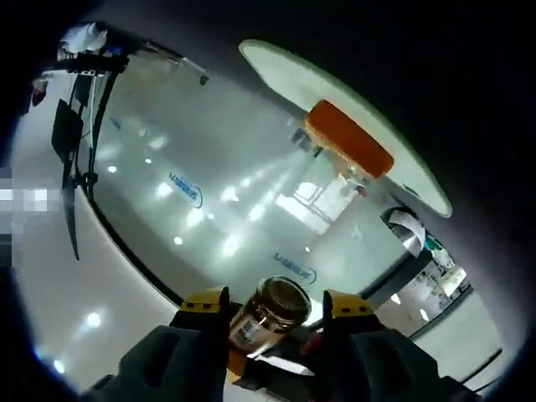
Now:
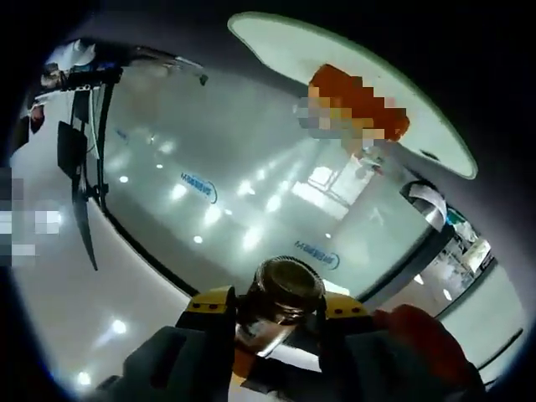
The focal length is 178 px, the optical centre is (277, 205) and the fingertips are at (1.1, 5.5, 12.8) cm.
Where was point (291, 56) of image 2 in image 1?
[293, 85]
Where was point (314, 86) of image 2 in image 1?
[312, 119]
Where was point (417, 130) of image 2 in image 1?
[400, 170]
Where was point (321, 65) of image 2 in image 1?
[319, 100]
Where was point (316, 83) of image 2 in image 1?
[314, 115]
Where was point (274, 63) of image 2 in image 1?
[277, 87]
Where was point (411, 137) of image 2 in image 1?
[395, 174]
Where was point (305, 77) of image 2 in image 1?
[303, 104]
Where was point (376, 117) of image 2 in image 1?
[365, 155]
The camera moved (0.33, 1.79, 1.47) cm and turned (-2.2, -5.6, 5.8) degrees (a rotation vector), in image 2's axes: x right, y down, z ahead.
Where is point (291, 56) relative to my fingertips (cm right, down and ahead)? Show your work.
In image 1: (293, 85)
Lens distortion: too large to triangulate
Depth by eye ≈ 14.0 cm
Right of the camera ≈ 1.5 cm
Down from the camera ≈ -16.1 cm
Offset = (right, down, depth) - fingertips = (1.5, -16.1, 14.0) - (1.1, 5.5, 12.8) = (0.4, -21.6, 1.2) cm
Between the fingers? no
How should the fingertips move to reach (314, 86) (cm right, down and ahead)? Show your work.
In image 1: (312, 119)
Lens distortion: too large to triangulate
Depth by eye ≈ 13.5 cm
Right of the camera ≈ 3.4 cm
Down from the camera ≈ -11.0 cm
Offset = (right, down, depth) - fingertips = (3.4, -11.0, 13.5) - (1.1, 5.5, 12.8) = (2.3, -16.5, 0.7) cm
Between the fingers? no
